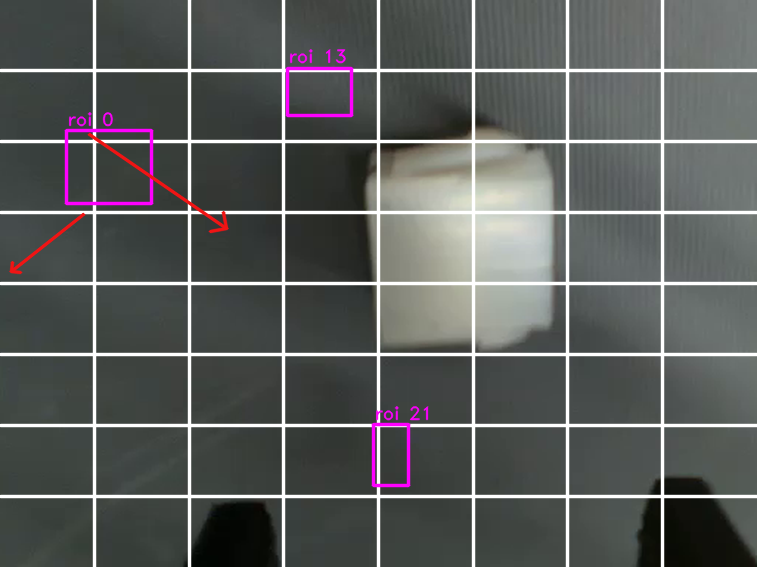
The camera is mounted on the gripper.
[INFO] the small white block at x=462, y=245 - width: 2.5 centimeters
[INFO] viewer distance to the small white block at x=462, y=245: 11.9 centimeters
